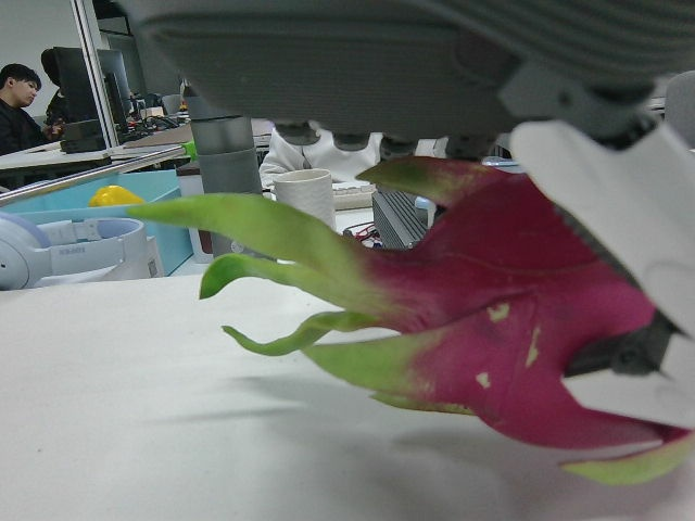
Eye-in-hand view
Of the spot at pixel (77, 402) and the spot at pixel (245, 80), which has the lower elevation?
The one that's lower is the spot at pixel (77, 402).
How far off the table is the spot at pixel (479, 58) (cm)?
Measured up from the table, the spot at pixel (479, 58) is at 15.1 centimeters.
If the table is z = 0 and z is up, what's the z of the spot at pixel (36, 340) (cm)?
Measured up from the table, the spot at pixel (36, 340) is at 0.0 centimeters.
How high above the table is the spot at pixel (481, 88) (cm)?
Measured up from the table, the spot at pixel (481, 88) is at 14.6 centimeters.
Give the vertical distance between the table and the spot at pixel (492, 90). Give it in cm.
Measured up from the table, the spot at pixel (492, 90) is at 14.5 centimeters.
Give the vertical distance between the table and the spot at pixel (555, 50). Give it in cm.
Relative to the table, the height of the spot at pixel (555, 50) is 15.1 centimeters.
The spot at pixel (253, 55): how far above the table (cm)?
The spot at pixel (253, 55) is 15.5 centimeters above the table.
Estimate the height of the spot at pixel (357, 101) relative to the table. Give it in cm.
Relative to the table, the height of the spot at pixel (357, 101) is 14.5 centimeters.
